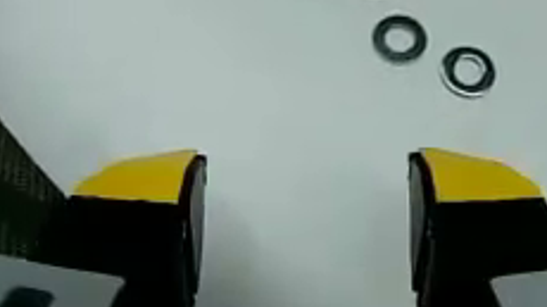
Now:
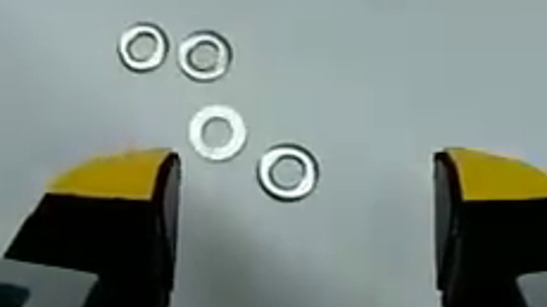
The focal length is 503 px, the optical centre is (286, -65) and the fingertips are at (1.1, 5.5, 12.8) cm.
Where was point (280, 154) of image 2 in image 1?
[459, 57]
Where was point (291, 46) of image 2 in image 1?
out of view
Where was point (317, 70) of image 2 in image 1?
out of view
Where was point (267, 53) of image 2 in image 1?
out of view
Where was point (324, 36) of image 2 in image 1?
out of view
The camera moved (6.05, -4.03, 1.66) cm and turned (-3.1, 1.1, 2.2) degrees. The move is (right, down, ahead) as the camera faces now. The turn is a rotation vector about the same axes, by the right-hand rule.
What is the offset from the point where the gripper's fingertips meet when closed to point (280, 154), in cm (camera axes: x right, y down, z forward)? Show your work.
Match in image 1: (459, 57)
Lens distortion: large, but it has little effect on this depth
Corrected for the turn = (459, 57) rotated by (3.1, -1.1, -2.2) degrees = (450, 21)
Disparity in x = 450 - 280 = 170 px
Pixels from centre = 450 - 286 = 164 px
Depth = (focal length * move right - pixels from centre * move ahead) / disparity = (503 * 6.05 - 164 * 1.66) / 170 = (3043.15 - 272.24) / 170 = 2770.91 / 170 = 16.3 cm
Right of the camera ~ -0.2 cm
Down from the camera ~ 7.6 cm
From the fingertips = (right, down, depth) - fingertips = (-0.2, 7.6, 16.3) - (1.1, 5.5, 12.8) = (-1.3, 2.1, 3.5) cm
Between the fingers? no
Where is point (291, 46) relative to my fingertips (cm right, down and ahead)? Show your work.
Match in image 1: out of view, so can't triangulate
Estimated depth ~ 17.8 cm
Right of the camera = (x - centre x) * depth / focal length = (291 - 286) * 17.8 / 503 = 0.2 cm
Down from the camera = (y - centre y) * depth / focal length = (46 - (-65)) * 17.8 / 503 = 3.9 cm
From the fingertips = (right, down, depth) - fingertips = (0.2, 3.9, 17.8) - (1.1, 5.5, 12.8) = (-0.9, -1.6, 5.0) cm
Between the fingers? no
